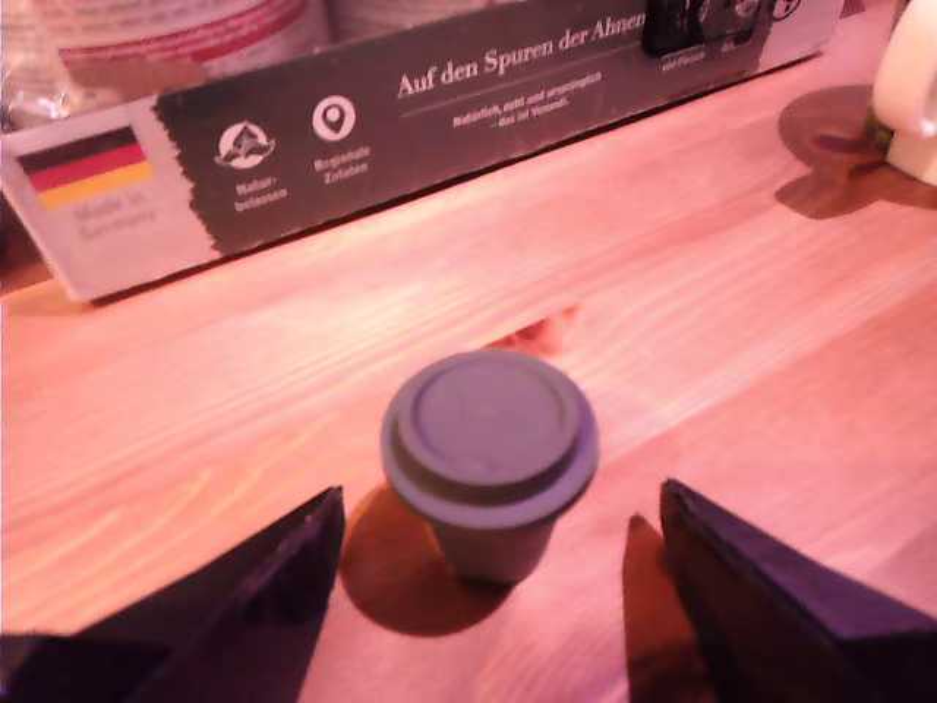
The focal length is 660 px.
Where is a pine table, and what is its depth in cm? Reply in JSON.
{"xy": [760, 381], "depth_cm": 16.0}
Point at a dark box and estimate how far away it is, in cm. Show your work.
Position in the image: (439, 101)
Opposite edges: (406, 32), (446, 181)
Apparent size = √((446 - 406)² + (181 - 32)²) = 154 px
True size ≈ 4.8 cm
Depth = focal length · true size / apparent size = 660 · 4.8 / 154 = 20.6 cm
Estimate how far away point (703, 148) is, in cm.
23.1
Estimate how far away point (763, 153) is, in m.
0.227
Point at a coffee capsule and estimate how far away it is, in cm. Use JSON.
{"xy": [491, 457], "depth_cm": 9.9}
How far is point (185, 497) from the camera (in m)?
0.144
